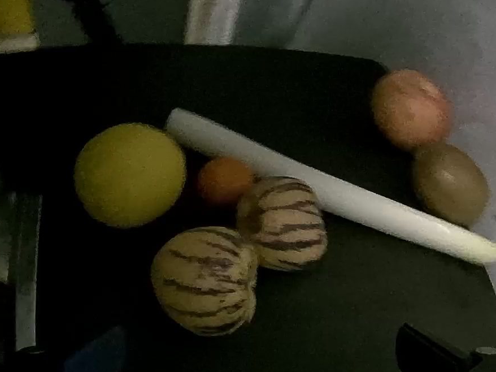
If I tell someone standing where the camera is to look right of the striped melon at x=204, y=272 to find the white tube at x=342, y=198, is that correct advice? Yes.
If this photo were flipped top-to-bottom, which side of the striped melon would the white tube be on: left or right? Right.
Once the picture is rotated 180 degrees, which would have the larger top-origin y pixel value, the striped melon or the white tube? The white tube.
